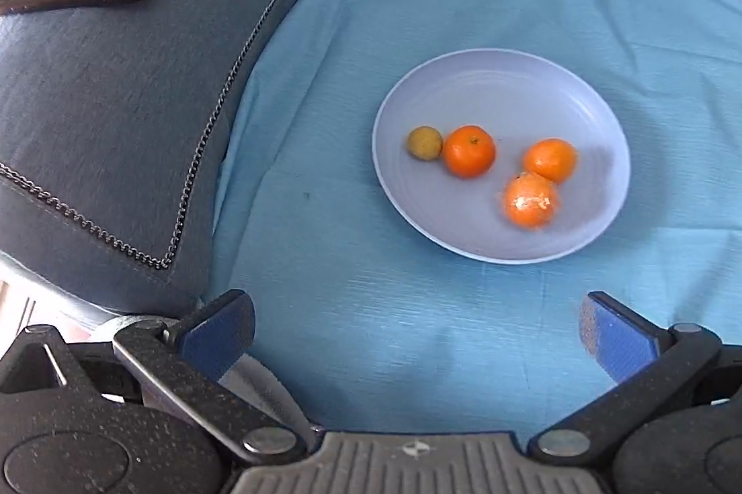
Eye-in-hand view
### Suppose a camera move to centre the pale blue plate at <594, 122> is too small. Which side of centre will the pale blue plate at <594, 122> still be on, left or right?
right

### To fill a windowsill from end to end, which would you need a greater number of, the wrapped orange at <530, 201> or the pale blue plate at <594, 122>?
the wrapped orange

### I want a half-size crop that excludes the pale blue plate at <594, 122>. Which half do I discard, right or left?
right

